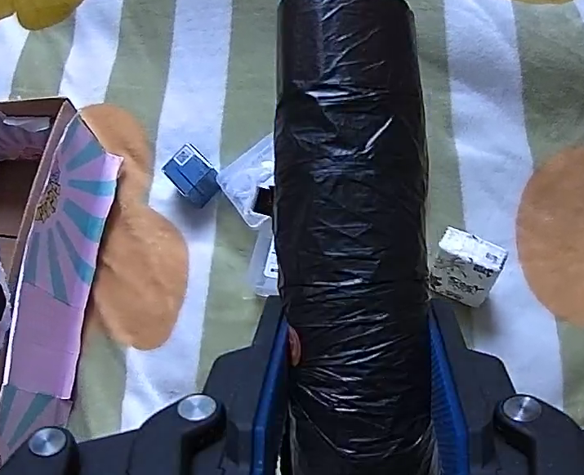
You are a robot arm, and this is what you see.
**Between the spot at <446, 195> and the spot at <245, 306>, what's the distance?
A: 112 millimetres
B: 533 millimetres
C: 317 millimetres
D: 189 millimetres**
D

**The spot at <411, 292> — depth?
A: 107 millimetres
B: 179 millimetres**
A

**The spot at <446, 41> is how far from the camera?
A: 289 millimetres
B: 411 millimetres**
B

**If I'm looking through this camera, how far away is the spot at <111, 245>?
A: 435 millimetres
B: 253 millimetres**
A

